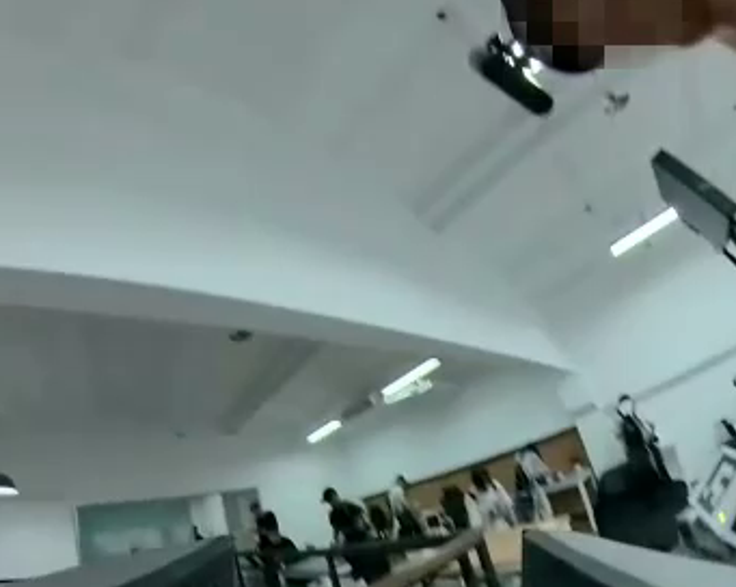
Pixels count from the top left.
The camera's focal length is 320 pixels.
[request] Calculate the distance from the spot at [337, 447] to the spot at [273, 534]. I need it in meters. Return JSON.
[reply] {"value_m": 2.20}
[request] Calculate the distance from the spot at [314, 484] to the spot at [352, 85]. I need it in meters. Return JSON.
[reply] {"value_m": 6.15}
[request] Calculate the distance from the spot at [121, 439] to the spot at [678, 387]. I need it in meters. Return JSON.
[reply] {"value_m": 8.72}
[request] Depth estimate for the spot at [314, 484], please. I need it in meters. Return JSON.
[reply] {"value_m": 5.49}
